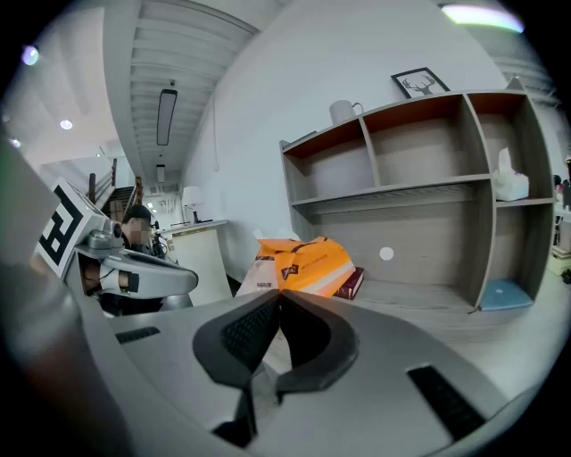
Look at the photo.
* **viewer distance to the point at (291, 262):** 4.8 in.
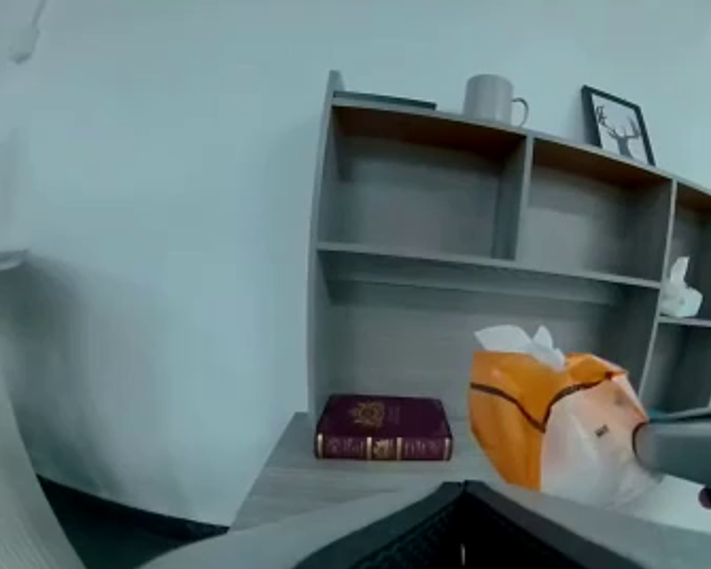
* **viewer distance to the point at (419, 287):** 23.5 in.
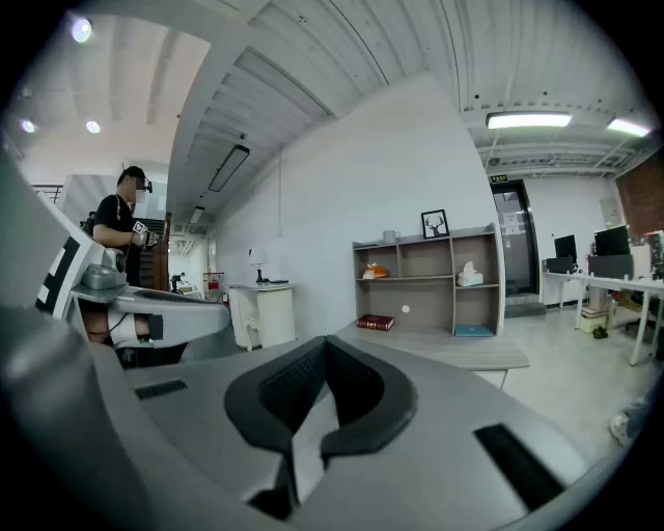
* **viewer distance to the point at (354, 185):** 49.1 in.
